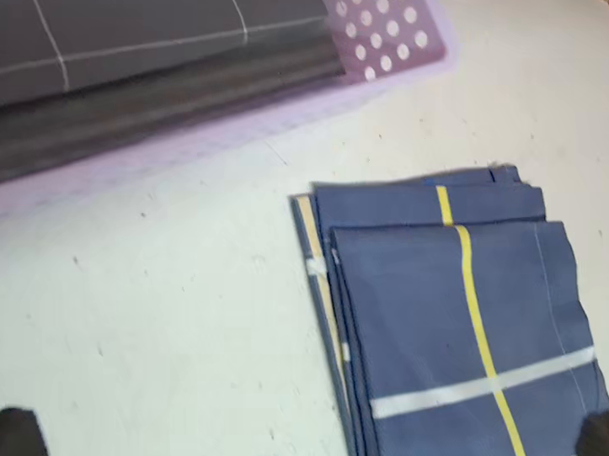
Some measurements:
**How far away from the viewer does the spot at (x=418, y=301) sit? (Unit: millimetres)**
343 mm.

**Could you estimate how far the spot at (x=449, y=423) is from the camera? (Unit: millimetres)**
331 mm.

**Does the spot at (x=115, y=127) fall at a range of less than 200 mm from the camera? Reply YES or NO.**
NO.

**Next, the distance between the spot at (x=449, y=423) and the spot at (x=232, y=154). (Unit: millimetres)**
182 mm.

